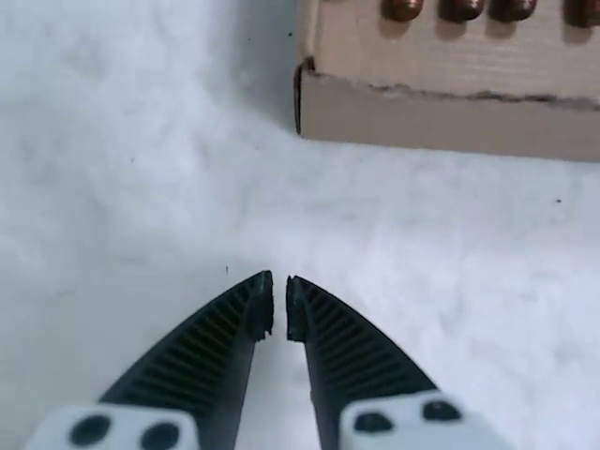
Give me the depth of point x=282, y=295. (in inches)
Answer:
Approximately 5.4 inches
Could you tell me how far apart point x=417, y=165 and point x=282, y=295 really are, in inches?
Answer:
Approximately 2.4 inches
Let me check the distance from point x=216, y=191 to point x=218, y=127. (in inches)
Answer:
Approximately 0.9 inches
